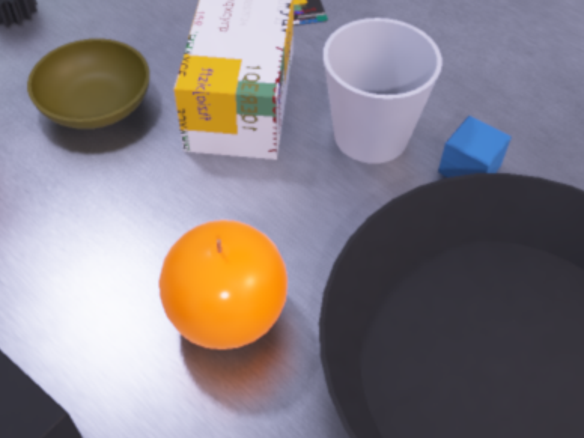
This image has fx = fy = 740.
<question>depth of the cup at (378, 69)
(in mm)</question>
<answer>555 mm</answer>
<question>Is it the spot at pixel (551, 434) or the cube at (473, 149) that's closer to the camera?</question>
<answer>the spot at pixel (551, 434)</answer>
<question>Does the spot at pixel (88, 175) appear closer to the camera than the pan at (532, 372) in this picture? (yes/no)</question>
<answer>no</answer>
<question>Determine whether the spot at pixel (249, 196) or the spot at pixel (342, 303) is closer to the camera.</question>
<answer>the spot at pixel (342, 303)</answer>
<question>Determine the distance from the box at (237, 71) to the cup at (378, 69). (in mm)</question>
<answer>112 mm</answer>
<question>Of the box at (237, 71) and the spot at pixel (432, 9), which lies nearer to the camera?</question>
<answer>the box at (237, 71)</answer>
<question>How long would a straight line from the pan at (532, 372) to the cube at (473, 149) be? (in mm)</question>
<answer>156 mm</answer>
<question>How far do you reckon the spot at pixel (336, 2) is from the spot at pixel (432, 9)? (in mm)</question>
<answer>87 mm</answer>
